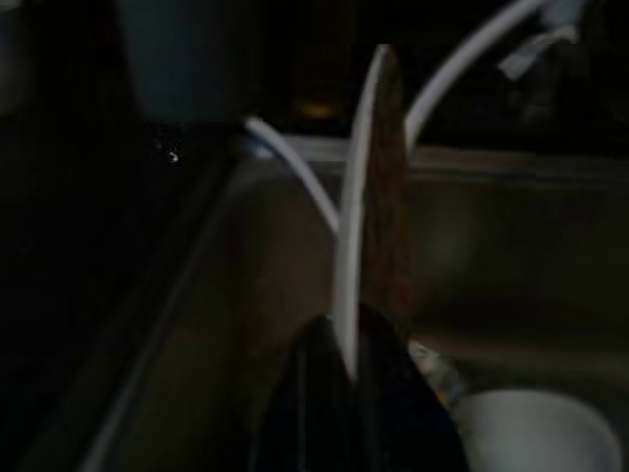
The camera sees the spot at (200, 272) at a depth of 0.32 metres.
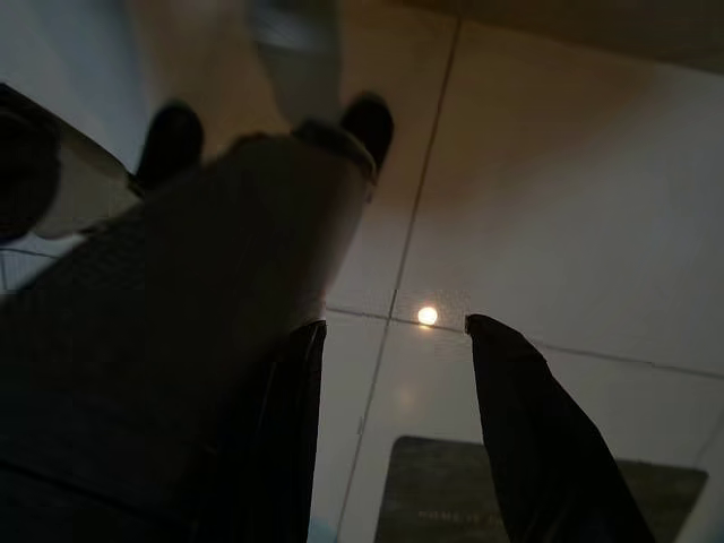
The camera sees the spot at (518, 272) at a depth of 0.62 metres.
